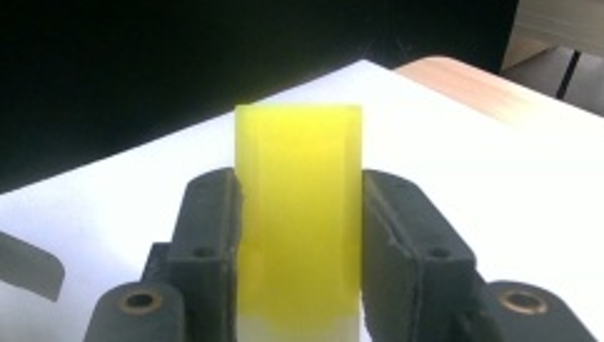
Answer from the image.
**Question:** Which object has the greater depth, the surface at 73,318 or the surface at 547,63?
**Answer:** Out of the surface at 73,318 and the surface at 547,63, the one further from the camera is the surface at 547,63.

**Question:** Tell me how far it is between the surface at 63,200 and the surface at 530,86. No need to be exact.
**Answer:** A straight line from the surface at 63,200 to the surface at 530,86 would be 175 cm long.

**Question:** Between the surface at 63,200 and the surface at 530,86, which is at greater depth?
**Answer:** Looking at the surface at 63,200 and the surface at 530,86, the one further back is the surface at 530,86.

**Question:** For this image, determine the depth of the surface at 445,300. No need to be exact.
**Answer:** In this image, the depth of the surface at 445,300 is roughly 7 cm.

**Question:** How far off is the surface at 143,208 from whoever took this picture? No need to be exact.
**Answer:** The camera sees the surface at 143,208 at a depth of 39 cm.

